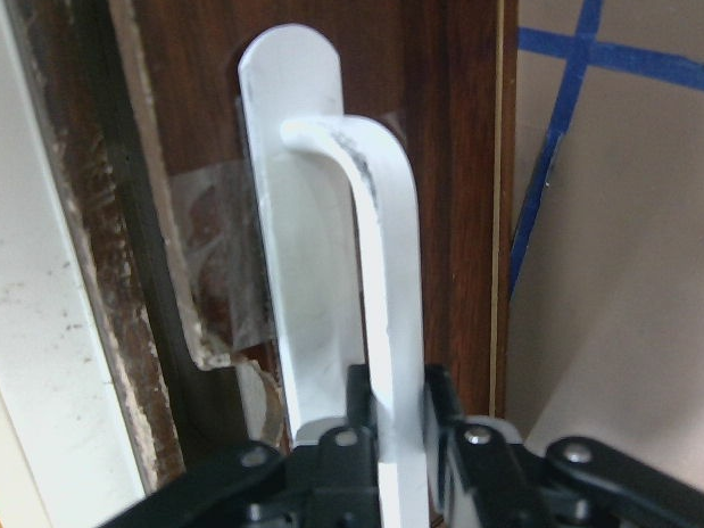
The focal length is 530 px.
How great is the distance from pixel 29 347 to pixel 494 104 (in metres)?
0.210

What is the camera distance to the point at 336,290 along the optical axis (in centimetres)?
14.2

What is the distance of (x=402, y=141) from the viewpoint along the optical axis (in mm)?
214

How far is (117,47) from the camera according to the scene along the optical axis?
0.136m

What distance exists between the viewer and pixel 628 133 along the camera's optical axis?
0.225 m

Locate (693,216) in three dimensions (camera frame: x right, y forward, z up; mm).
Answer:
(140, 216, 19)

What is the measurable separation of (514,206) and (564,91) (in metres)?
0.062

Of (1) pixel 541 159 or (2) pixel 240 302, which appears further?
(1) pixel 541 159

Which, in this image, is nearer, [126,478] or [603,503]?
[603,503]

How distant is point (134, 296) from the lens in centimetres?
15.4

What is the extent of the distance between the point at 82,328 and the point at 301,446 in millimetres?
83

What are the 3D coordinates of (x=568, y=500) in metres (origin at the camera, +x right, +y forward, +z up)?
(0.041, 0.099, -0.044)

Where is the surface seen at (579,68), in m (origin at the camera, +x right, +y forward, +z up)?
(0.100, 0.231, 0.085)

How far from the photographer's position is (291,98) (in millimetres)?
126

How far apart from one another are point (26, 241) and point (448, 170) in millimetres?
166

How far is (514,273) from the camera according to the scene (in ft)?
0.950

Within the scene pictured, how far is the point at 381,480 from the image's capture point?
141 millimetres

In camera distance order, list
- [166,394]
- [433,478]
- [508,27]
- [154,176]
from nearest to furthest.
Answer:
1. [154,176]
2. [433,478]
3. [166,394]
4. [508,27]

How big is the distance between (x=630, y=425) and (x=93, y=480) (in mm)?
245

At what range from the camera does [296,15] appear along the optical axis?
0.132 m

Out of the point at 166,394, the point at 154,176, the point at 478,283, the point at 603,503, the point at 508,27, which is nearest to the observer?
the point at 603,503

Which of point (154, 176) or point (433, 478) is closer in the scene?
point (154, 176)

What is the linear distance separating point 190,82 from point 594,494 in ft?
0.374
